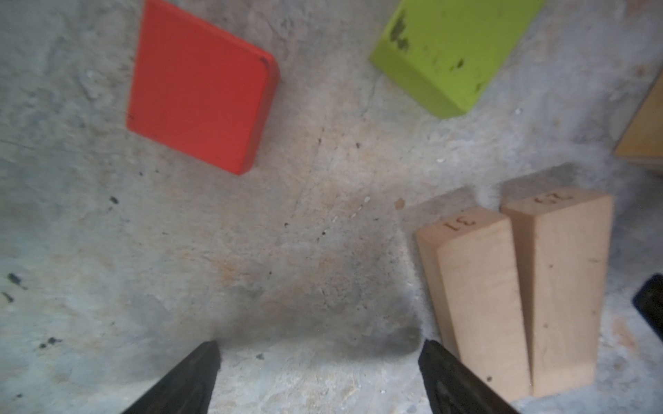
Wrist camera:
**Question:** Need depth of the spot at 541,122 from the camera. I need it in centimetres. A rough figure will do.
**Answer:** 8cm.

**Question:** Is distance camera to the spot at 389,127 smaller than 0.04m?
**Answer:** No.

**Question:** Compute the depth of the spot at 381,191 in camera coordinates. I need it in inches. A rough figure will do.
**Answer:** 3in.

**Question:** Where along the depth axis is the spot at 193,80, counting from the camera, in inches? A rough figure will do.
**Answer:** 2in.

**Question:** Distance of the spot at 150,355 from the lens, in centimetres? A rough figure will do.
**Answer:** 10cm.

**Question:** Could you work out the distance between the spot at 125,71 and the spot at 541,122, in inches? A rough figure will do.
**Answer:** 5in.

